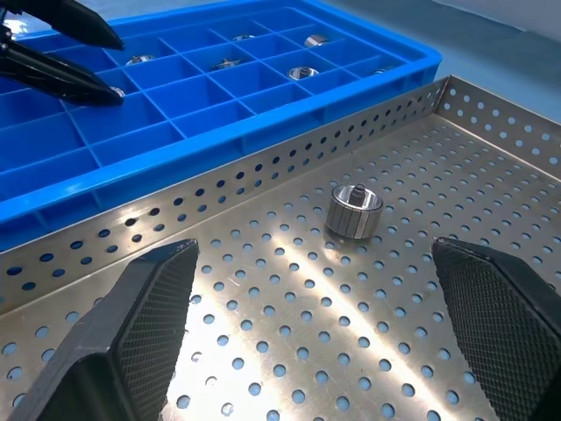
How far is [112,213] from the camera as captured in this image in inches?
7.99

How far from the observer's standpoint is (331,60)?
0.40 m

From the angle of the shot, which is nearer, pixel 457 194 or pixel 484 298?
pixel 484 298

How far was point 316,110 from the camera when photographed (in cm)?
26.9

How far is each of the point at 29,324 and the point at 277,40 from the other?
14.39 inches

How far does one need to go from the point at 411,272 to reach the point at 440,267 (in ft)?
0.47

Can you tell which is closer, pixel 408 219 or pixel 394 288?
pixel 394 288

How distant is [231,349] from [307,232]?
0.10 meters

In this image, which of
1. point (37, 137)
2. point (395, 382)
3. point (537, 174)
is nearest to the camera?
point (395, 382)

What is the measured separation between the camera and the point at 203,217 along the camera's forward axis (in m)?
0.25

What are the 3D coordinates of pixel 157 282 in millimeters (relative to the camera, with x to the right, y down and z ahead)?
(-24, 15, 71)

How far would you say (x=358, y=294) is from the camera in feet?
0.71

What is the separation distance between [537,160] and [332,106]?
202mm

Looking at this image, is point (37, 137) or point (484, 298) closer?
point (484, 298)

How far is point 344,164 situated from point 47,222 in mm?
227

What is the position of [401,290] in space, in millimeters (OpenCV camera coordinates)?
(82, 52, 220)

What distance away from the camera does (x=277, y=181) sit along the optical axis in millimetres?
280

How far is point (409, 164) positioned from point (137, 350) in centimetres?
29.8

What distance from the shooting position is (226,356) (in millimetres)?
187

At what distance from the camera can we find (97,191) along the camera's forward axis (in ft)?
0.65

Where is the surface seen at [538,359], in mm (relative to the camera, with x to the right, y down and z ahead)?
(48, 27, 61)

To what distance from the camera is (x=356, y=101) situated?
29.2 centimetres

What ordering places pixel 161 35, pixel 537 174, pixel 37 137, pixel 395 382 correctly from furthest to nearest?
pixel 161 35 → pixel 537 174 → pixel 37 137 → pixel 395 382
